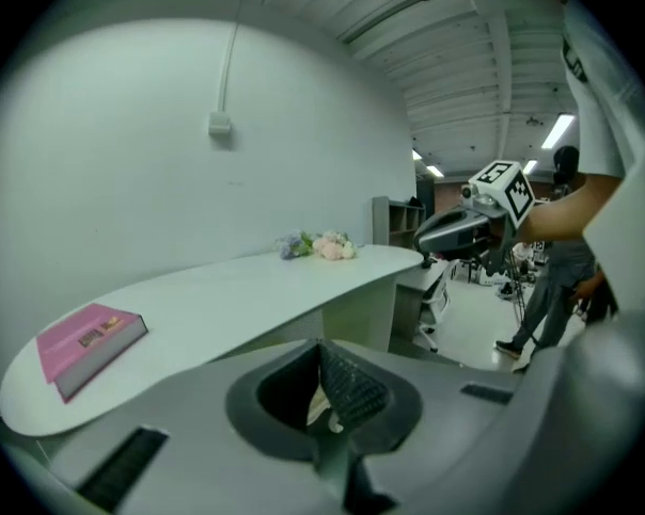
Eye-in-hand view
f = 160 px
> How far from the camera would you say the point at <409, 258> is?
Roughly 17.8 in.
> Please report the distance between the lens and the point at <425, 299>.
Roughly 40.3 in.
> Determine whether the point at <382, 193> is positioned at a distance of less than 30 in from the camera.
No.
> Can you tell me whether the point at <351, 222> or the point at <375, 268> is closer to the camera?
The point at <375, 268>.
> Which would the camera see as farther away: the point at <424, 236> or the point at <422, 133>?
The point at <422, 133>.
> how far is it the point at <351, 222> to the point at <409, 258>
Roughly 25.1 in.
